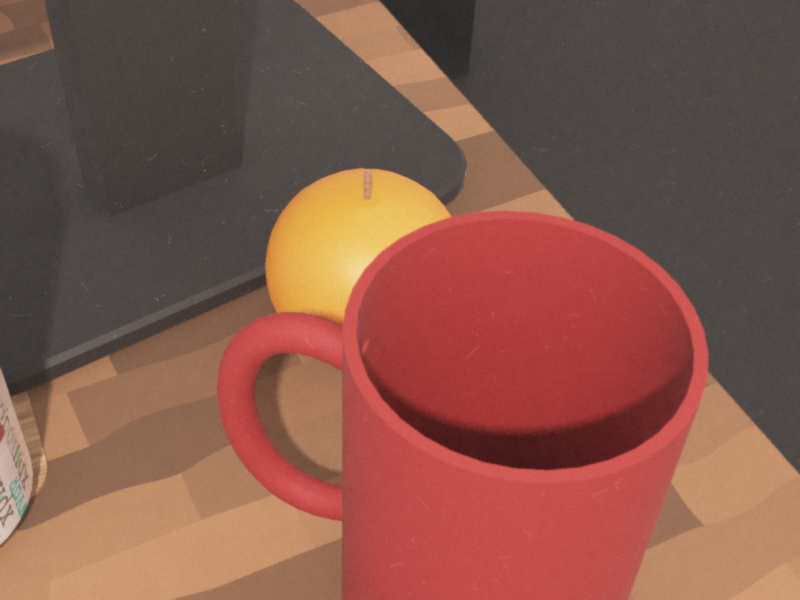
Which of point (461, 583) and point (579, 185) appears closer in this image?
point (461, 583)

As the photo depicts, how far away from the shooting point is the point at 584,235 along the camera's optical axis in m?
0.269

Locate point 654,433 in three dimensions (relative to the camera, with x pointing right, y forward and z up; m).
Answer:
(0.062, 0.276, -0.033)

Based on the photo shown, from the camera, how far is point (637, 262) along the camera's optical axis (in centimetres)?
26.3

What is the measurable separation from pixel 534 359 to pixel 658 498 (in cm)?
6.7

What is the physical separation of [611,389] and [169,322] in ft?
0.544

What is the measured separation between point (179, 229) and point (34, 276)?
54mm

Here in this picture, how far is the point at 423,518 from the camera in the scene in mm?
239

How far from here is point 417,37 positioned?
1989mm

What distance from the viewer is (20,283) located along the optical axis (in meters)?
0.392

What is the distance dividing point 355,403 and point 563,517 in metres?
0.049

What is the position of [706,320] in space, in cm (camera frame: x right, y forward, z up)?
(45.9, 169.0, -3.1)

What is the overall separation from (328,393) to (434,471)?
0.156 metres

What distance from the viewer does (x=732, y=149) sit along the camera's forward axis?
6.503 ft

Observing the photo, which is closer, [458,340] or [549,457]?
[458,340]

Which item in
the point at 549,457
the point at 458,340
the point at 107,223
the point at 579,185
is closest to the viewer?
the point at 458,340

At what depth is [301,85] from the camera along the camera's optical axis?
1.572 feet

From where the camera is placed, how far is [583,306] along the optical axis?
284 mm

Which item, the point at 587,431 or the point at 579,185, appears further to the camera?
the point at 579,185

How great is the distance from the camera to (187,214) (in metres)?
0.420

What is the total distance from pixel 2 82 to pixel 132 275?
0.437 feet

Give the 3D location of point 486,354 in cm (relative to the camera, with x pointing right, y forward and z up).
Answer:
(2.3, 30.7, -1.5)

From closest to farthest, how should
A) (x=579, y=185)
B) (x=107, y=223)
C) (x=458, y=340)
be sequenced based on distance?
1. (x=458, y=340)
2. (x=107, y=223)
3. (x=579, y=185)
